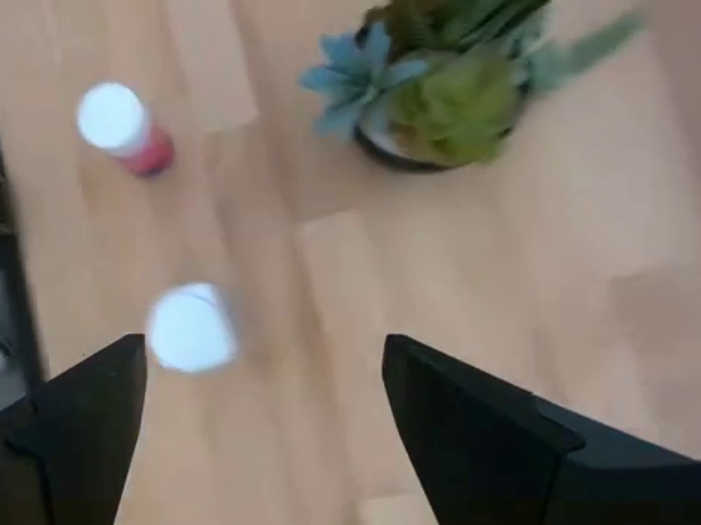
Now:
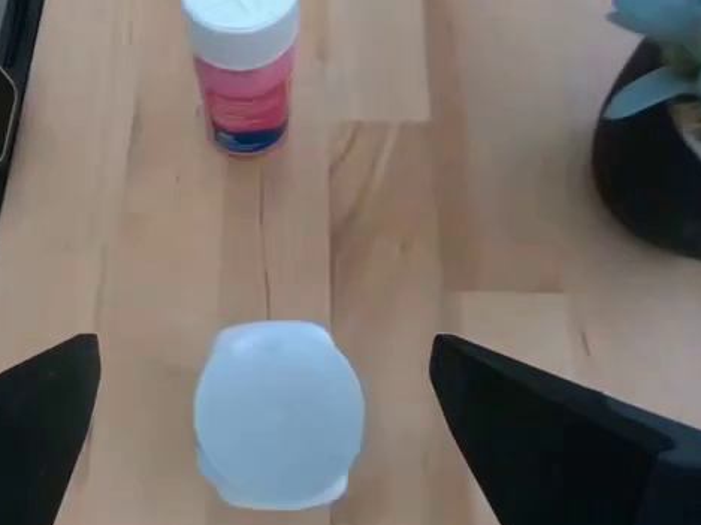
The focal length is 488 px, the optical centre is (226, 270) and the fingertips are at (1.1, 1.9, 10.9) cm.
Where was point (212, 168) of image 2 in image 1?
[136, 192]
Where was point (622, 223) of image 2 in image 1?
[378, 162]
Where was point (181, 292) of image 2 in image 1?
[142, 271]
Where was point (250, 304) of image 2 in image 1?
[182, 265]
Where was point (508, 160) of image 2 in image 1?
[311, 131]
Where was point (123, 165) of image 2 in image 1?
[84, 209]
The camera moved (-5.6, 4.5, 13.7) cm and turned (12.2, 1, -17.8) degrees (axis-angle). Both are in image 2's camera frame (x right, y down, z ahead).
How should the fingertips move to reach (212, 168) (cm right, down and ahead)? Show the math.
Match in image 1: (136, 192)
Lens distortion: small
With the camera's turn undone = (136, 192) rotated by (-12.2, -1, 17.8) degrees = (141, 270)
Parallax in y = 270 − 168 = 102 px
Pixels from centre = 270 − 270 = 0 px
Depth = (focal length × move down − pixels from centre × move ahead) / parallax = (488 × 4.5 − 0 × 13.7) / 102 = (2196 − 0) / 102 = 2196 / 102 = 21.5 cm
Right of the camera = (x − centre x) × depth / focal length = (212 − 226) × 21.5 / 488 = -0.6 cm
Down from the camera = (y − centre y) × depth / focal length = (168 − 270) × 21.5 / 488 = -4.5 cm
Offset = (right, down, depth) − fingertips = (-0.6, -4.5, 21.5) − (1.1, 1.9, 10.9) = (-1.7, -6.4, 10.6) cm
Is that point where the fingertips would close? no
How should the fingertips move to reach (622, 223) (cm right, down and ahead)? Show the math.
Match in image 1: (378, 162)
Lens distortion: small
With the camera's turn undone = (378, 162) rotated by (-12.2, -1, 17.8) degrees = (376, 315)
Parallax in x = 376 − 622 = -246 px
Pixels from centre = 376 − 226 = 150 px
Depth = (focal length × move right − pixels from centre × move ahead) / parallax = (488 × (-5.6) − 150 × 13.7) / (-246) = (-2732.8 − 2055) / (-246) = -4787.8 / (-246) = 19.5 cm
Right of the camera ≈ 16.1 cm
Down from the camera ≈ -1.9 cm
Offset = (right, down, depth) − fingertips = (16.1, -1.9, 19.5) − (1.1, 1.9, 10.9) = (15.0, -3.8, 8.6) cm
Is that point where the fingertips would close? no
